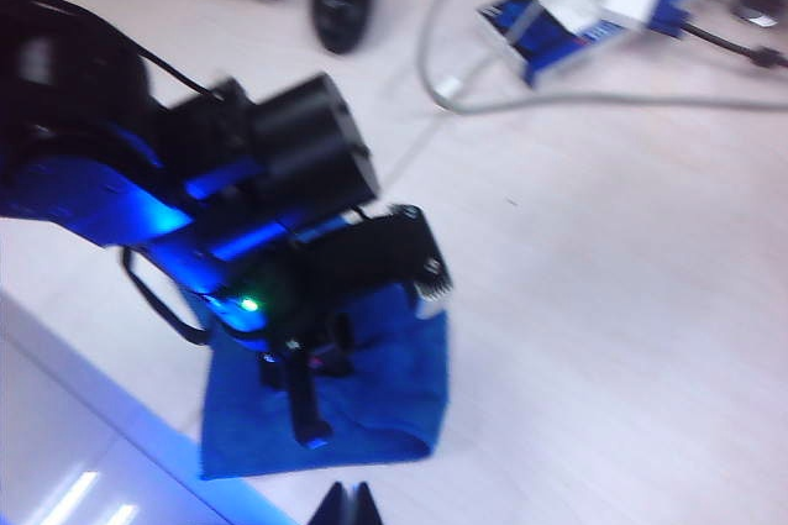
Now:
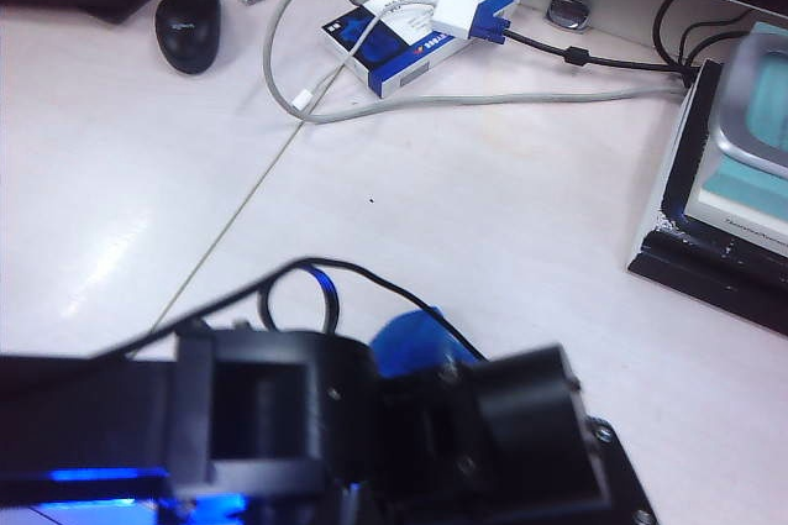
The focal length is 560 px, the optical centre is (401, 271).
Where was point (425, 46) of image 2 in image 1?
[590, 36]
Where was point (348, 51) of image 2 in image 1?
[504, 38]
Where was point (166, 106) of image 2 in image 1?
hidden
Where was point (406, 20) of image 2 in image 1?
[573, 7]
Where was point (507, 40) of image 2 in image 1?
[684, 34]
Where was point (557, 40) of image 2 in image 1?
[743, 37]
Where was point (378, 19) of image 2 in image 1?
[541, 4]
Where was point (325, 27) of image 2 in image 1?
[481, 11]
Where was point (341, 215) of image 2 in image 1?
[478, 215]
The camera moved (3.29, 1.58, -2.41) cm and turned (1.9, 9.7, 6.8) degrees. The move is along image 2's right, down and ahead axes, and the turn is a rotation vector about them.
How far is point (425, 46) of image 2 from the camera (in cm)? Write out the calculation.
Match in image 1: (590, 36)
Lens distortion: small
Corrected for the turn = (590, 36) rotated by (-1.9, -9.7, -6.8) degrees = (461, 52)
Parallax in x = 461 - 425 = 36 px
Pixels from centre = 461 - 401 = 60 px
Depth = (focal length * move right - pixels from centre * move ahead) / parallax = (560 * 3.29 - 60 * (-2.41)) / 36 = (1842.4 - (-144.6)) / 36 = 1987 / 36 = 55.2 cm
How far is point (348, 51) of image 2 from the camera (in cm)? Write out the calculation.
Match in image 1: (504, 38)
Lens distortion: small
Corrected for the turn = (504, 38) rotated by (-1.9, -9.7, -6.8) degrees = (381, 58)
Parallax in x = 381 - 348 = 33 px
Pixels from centre = 381 - 401 = -20 px
Depth = (focal length * move right - pixels from centre * move ahead) / parallax = (560 * 3.29 - (-20) * (-2.41)) / 33 = (1842.4 - 48.2) / 33 = 1794.2 / 33 = 54.4 cm
